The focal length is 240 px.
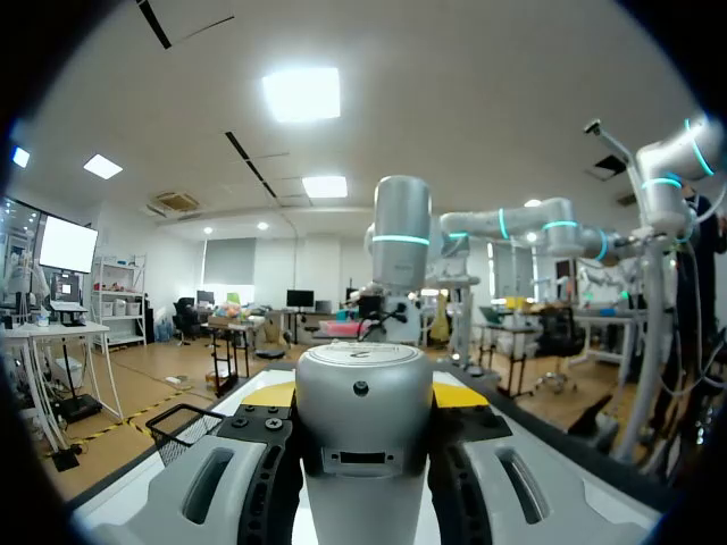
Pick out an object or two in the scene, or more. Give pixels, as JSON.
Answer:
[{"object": "probe", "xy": [364, 427]}]

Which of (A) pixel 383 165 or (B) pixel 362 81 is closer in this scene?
(B) pixel 362 81

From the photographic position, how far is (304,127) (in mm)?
1977

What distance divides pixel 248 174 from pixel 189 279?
3.60 metres

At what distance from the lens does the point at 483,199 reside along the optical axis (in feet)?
11.64

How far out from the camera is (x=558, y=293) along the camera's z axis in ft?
13.99

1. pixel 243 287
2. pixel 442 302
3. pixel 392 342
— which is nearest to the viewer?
pixel 392 342

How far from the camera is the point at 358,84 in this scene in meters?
1.45

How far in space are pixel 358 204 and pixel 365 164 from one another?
131.5cm

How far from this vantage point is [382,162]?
272.7 cm

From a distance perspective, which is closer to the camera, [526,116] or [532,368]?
[526,116]

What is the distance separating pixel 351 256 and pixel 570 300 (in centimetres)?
512.7

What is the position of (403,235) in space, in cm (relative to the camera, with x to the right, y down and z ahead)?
(5.6, -7.2, 37.8)

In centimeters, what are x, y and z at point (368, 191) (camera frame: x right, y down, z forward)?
(-0.6, -137.6, 354.0)

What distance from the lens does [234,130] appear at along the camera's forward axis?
1780 mm

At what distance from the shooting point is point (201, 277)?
4684mm

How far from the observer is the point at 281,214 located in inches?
159.31

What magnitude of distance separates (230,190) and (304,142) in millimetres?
1672
